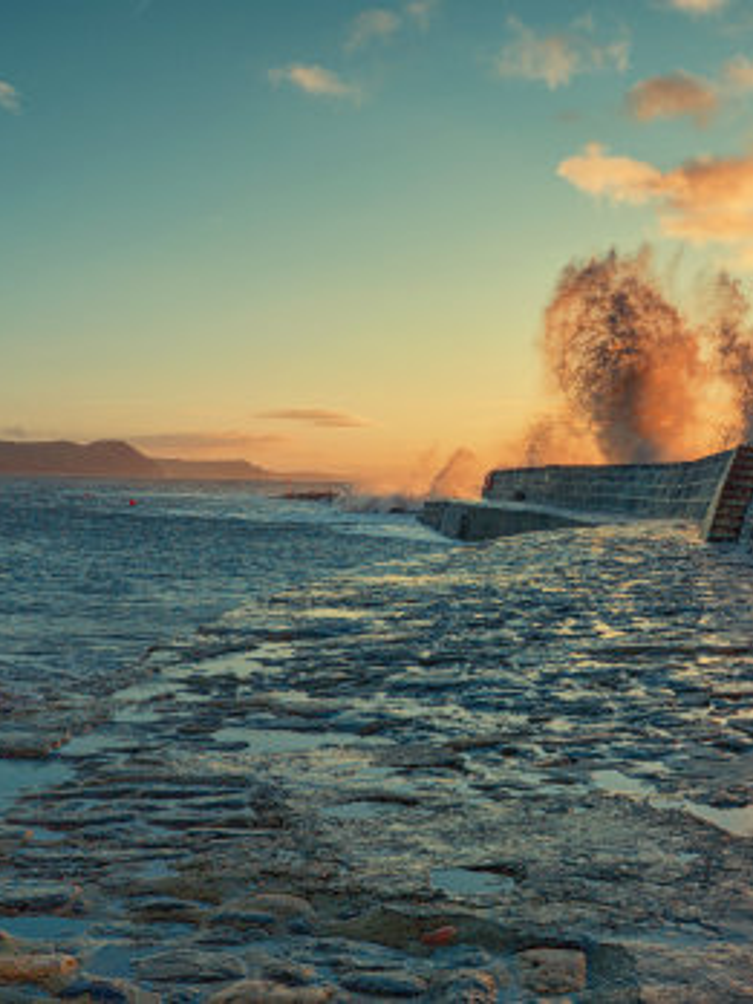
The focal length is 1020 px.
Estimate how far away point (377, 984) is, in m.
2.277
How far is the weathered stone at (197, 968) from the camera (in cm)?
234.8
